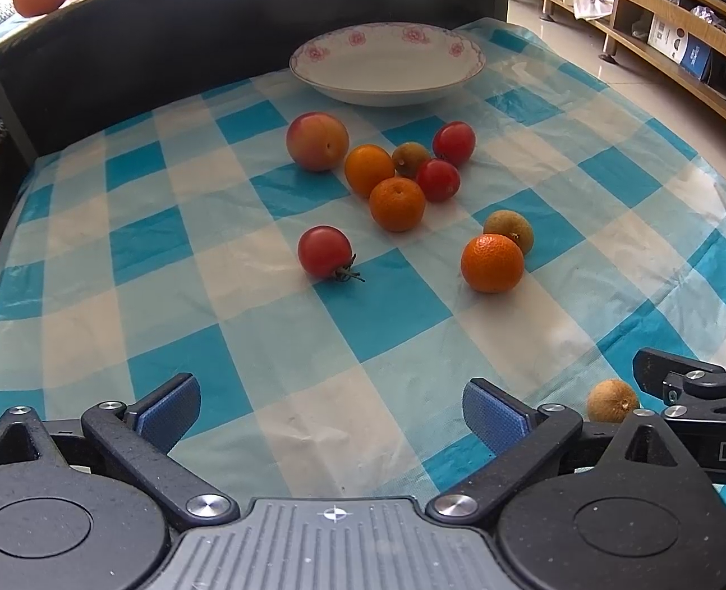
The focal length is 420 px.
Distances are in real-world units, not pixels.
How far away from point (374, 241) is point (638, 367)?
163mm

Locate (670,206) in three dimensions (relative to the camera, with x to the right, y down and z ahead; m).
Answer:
(0.239, -0.065, 0.255)

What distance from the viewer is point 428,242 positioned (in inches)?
9.81

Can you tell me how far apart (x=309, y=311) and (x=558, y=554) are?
0.612 ft

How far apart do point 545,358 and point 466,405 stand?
0.284 ft

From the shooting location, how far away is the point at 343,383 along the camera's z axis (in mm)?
197

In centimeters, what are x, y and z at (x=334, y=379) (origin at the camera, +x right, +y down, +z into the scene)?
(-1.4, 4.0, 19.8)

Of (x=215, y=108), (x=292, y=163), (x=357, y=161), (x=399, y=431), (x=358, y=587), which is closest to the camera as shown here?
(x=358, y=587)

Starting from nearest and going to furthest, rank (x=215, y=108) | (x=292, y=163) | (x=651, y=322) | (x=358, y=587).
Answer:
(x=358, y=587) < (x=651, y=322) < (x=292, y=163) < (x=215, y=108)

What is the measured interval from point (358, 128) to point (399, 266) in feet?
0.49

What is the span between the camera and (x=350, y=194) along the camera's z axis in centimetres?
27.6

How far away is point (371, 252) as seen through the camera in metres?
0.25

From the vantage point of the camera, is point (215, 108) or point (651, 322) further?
point (215, 108)

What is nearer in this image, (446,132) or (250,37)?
(446,132)

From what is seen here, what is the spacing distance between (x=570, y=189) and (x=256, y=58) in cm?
34.4

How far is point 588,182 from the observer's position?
10.83 inches

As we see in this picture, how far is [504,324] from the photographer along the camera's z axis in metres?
0.21

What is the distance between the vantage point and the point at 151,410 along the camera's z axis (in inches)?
3.97

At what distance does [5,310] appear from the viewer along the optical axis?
0.21 meters

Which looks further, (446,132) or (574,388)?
(446,132)

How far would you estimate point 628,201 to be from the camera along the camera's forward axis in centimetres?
26.2

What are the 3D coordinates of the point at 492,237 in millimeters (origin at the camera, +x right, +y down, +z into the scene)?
(68, -30, 212)

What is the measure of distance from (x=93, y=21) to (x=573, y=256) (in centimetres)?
47.9
